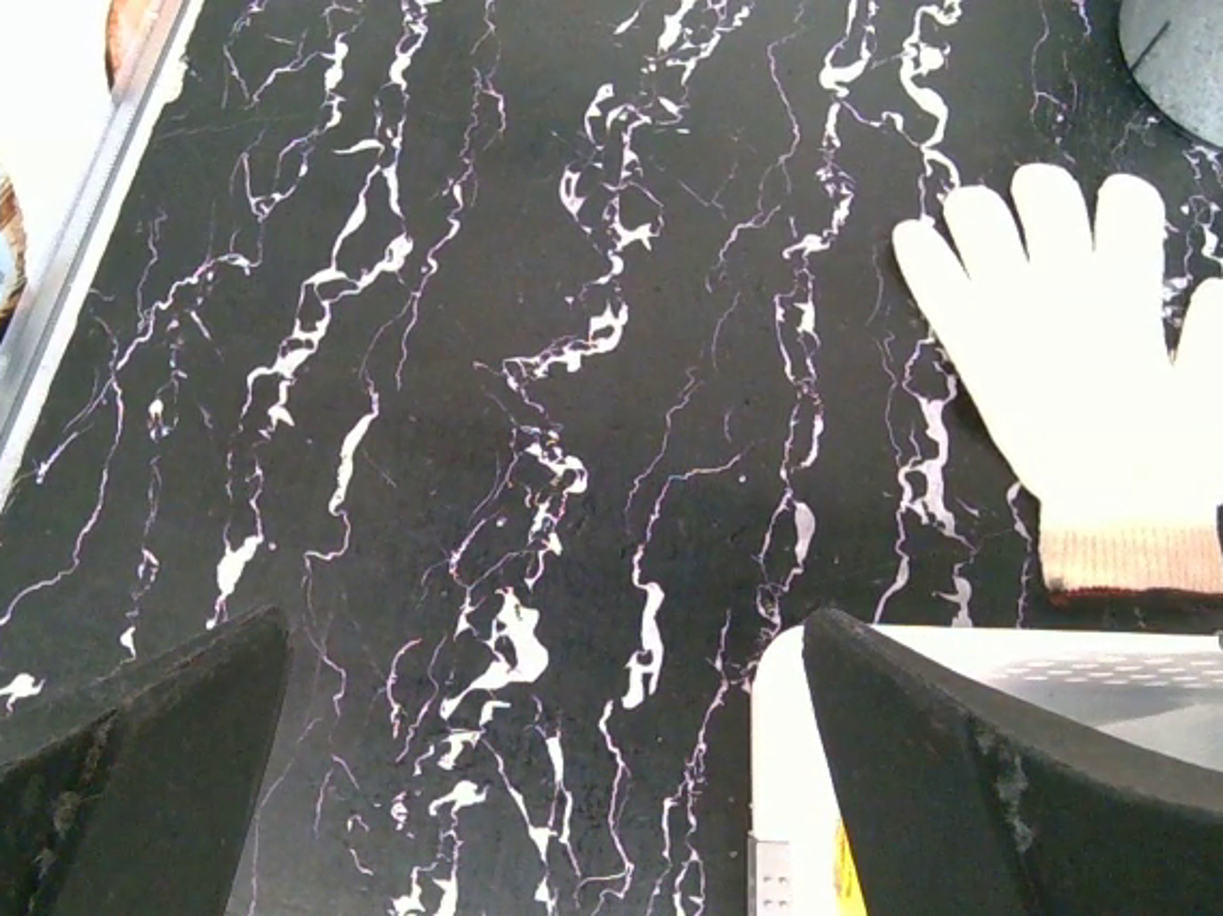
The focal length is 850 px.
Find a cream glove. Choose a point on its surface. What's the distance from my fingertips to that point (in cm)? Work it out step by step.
Where the fingertips would meet: pixel (544, 629), depth ≈ 14.9 cm
Cream glove: pixel (1082, 366), depth ≈ 36.6 cm
Ahead = object depth − fingertip depth = 36.6 − 14.9 = 21.7 cm
Right of the fingertips ≈ 23.5 cm
Down from the fingertips ≈ -8.8 cm
Distance = √(ahead² + right² + down²) = √(21.7² + 23.5² + (-8.8)²) = 33.2 cm
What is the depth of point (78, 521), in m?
0.367
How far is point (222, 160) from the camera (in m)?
0.416
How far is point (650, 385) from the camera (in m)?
0.378
